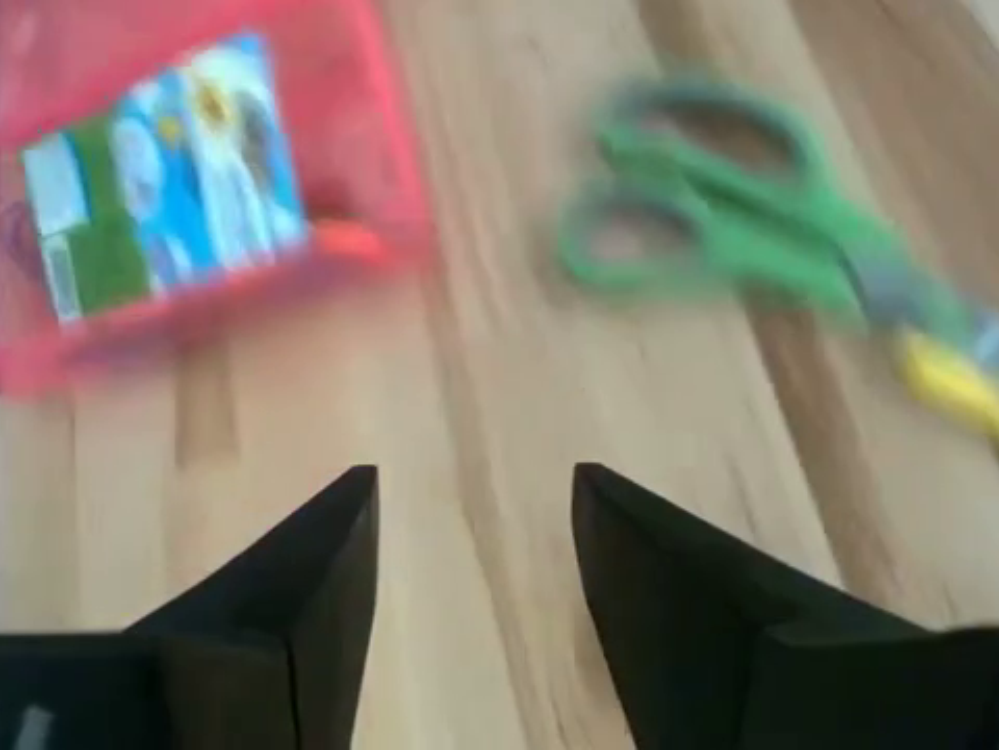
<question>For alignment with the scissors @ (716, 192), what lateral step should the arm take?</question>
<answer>right: 8 cm</answer>
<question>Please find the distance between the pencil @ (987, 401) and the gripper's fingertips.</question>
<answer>about 15 cm</answer>
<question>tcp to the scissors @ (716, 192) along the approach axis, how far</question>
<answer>about 12 cm</answer>
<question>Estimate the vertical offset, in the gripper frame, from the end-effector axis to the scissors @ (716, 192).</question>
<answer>up: 4 cm</answer>
